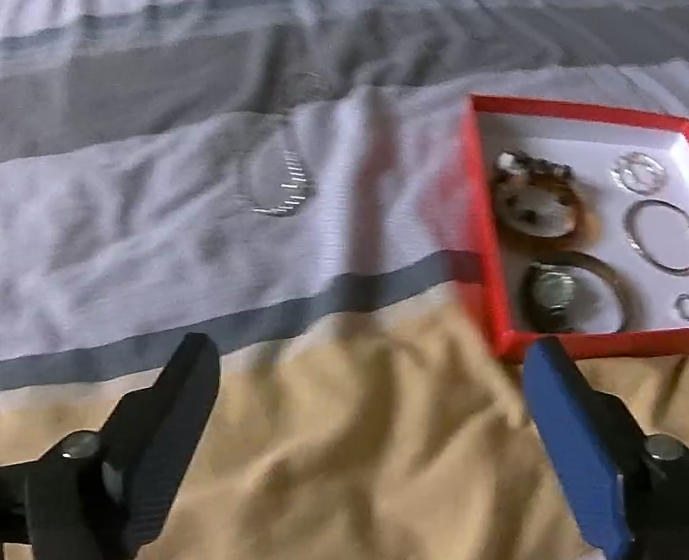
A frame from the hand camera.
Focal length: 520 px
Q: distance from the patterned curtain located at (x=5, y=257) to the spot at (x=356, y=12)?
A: I don't see any patterned curtain in this image.
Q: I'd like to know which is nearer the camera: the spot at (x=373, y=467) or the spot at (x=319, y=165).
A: the spot at (x=373, y=467)
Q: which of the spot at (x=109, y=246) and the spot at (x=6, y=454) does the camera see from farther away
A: the spot at (x=109, y=246)
